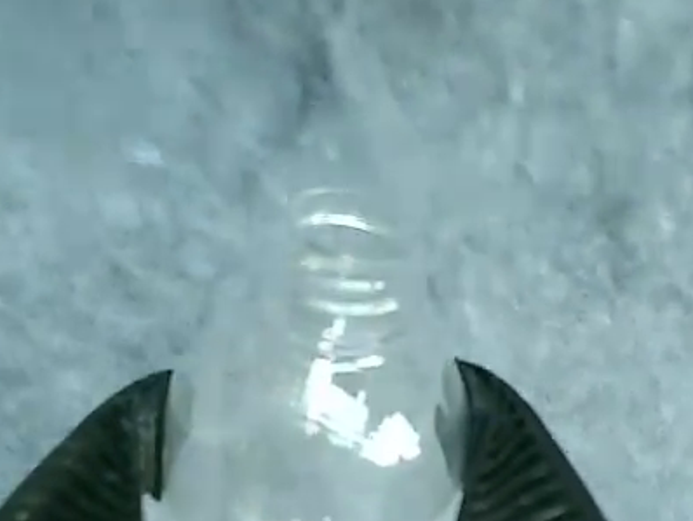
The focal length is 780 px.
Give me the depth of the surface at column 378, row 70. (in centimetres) 15.4cm
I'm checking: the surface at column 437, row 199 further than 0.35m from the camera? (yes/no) No
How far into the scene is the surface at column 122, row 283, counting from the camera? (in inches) 6.4in
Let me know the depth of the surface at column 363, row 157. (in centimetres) 15.9cm
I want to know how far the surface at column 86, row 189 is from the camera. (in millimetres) 157mm
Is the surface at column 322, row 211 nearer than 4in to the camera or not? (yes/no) No
